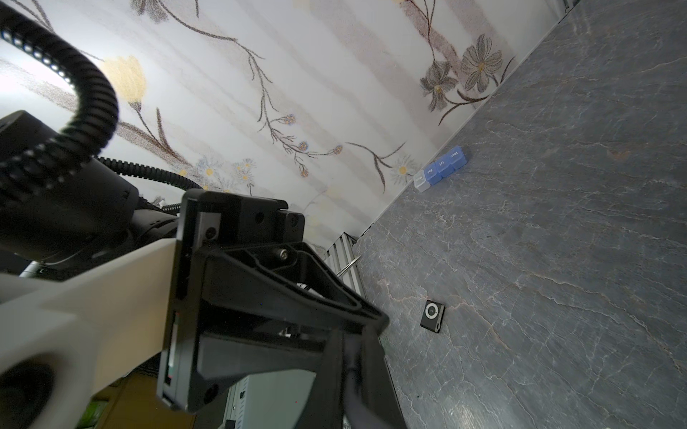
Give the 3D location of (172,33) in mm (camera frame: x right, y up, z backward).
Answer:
(-317, 293, -434)

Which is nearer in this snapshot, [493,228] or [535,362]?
[535,362]

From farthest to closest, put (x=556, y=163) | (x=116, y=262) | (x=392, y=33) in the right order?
(x=392, y=33) → (x=556, y=163) → (x=116, y=262)

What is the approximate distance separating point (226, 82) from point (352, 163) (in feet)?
1.043

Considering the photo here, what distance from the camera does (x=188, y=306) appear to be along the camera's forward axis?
10.8cm

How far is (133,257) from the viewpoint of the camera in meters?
0.095

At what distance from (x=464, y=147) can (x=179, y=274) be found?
1.786 ft

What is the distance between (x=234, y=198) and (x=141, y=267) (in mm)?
45

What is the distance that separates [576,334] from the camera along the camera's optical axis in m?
0.258

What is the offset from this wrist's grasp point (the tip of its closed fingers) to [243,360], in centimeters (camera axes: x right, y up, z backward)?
(-4.5, -0.9, -0.6)

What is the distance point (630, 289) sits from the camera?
245 mm

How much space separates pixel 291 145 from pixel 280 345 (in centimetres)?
52.0

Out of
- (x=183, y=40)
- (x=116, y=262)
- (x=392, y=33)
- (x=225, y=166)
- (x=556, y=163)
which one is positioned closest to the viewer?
(x=116, y=262)

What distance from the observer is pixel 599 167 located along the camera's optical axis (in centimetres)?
31.6

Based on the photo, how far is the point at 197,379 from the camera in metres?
0.110

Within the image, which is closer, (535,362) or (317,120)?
(535,362)

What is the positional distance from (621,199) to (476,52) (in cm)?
42.6

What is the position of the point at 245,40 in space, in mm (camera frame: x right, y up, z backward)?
(-196, 297, -460)

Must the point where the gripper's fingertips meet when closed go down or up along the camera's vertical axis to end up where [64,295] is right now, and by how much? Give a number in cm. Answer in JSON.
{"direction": "up", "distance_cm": 2.6}

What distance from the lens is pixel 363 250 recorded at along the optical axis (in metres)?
0.611

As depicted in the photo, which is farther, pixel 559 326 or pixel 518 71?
pixel 518 71

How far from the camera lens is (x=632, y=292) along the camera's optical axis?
0.797 feet

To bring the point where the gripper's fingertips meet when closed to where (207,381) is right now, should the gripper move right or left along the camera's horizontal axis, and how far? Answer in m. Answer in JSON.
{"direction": "left", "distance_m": 0.067}

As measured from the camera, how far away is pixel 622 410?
0.214 meters

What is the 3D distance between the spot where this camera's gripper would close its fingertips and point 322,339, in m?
0.014

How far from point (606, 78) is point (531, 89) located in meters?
0.108

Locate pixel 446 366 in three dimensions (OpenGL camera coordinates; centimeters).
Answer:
(13.7, -20.7, -33.9)
